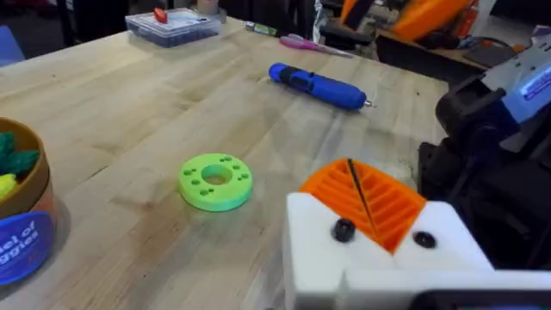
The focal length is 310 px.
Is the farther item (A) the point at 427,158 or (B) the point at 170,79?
(B) the point at 170,79

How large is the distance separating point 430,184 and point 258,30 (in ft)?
2.168

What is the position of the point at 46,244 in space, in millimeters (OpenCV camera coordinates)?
(-194, 73, 268)

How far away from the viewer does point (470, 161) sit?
1.324ft

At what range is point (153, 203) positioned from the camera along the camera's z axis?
1.166 ft

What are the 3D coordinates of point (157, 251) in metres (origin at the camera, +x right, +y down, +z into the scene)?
(-0.114, 0.092, 0.310)

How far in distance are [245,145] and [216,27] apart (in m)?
0.491

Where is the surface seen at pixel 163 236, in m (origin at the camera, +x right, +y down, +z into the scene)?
(-0.114, 0.081, 0.324)

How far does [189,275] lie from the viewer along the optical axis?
0.296 m

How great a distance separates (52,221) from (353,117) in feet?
1.628

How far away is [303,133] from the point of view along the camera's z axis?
0.526m

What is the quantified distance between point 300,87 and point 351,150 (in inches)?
7.52

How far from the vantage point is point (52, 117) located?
44.4cm

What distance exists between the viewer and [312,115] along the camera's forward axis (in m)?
0.580

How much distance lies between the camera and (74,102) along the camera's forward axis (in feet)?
1.587

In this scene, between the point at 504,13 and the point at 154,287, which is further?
the point at 504,13

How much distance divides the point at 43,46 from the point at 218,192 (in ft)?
9.383

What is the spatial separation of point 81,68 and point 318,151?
0.454m

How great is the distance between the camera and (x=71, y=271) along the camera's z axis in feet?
0.916

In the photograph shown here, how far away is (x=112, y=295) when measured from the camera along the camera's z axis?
10.60 inches

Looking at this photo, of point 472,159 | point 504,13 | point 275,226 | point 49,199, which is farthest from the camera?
point 504,13

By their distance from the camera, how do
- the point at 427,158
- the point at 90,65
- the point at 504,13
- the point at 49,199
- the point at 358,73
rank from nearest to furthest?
the point at 49,199, the point at 427,158, the point at 90,65, the point at 358,73, the point at 504,13

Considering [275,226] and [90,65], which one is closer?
[275,226]
